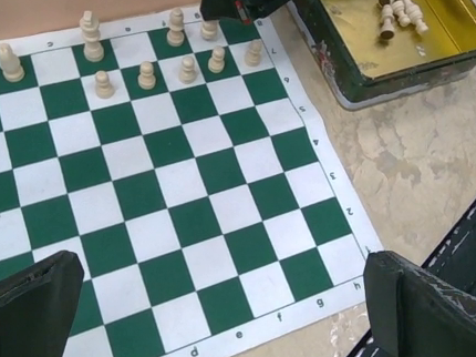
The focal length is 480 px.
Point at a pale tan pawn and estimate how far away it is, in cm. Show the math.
Pixel: (10, 64)
Edges: (3, 43), (16, 81)
Size in the image = √((16 − 3)² + (81 − 43)²) = 40 px
True size ≈ 3.5 cm
Depth = focal length × true size ÷ size in the image = 480 × 3.5 ÷ 40 = 42.0 cm
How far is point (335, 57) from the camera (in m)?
0.458
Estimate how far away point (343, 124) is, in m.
0.472
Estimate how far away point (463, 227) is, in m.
0.446
